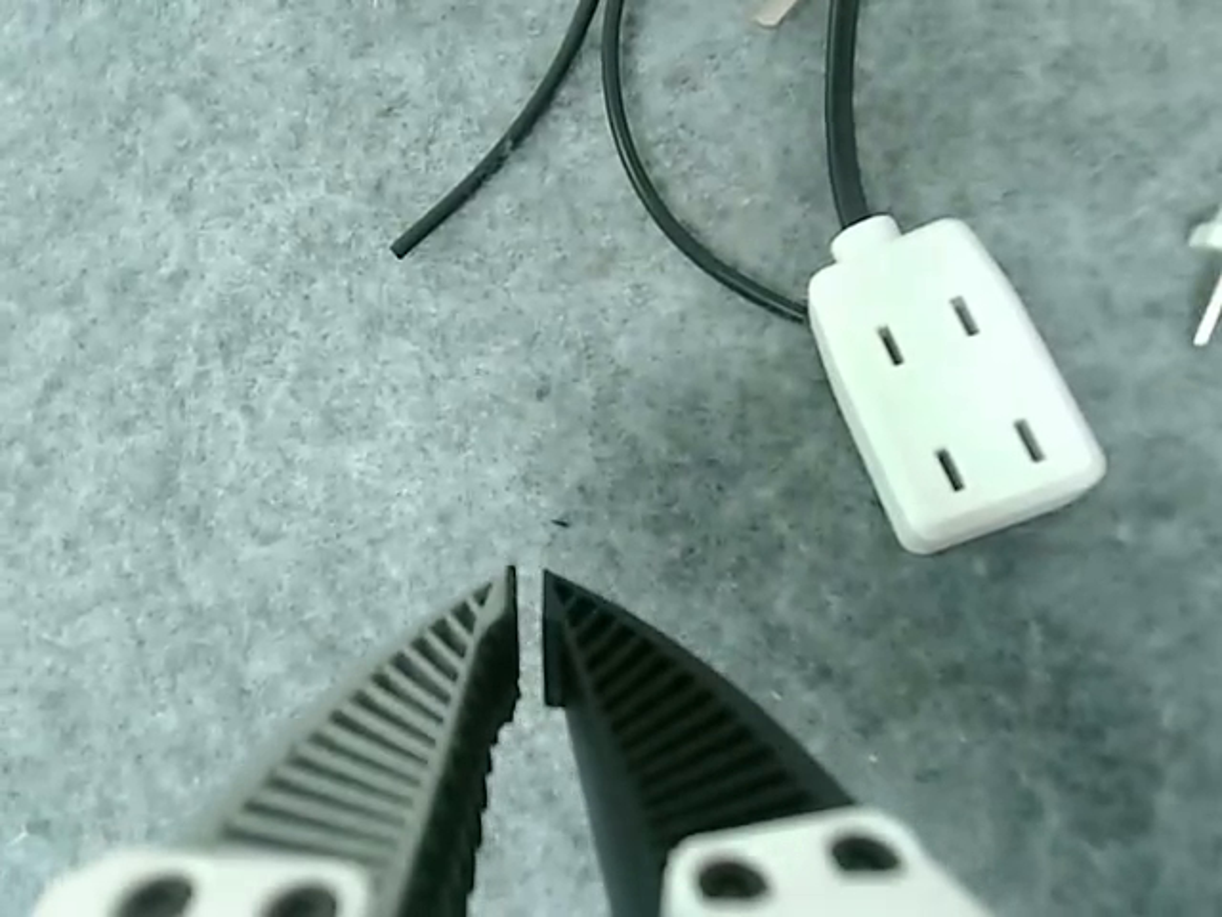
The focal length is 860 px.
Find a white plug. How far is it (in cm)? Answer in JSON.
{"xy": [974, 438], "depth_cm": 13.1}
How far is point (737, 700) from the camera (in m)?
0.097
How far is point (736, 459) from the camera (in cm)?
16.1
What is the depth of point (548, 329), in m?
0.174
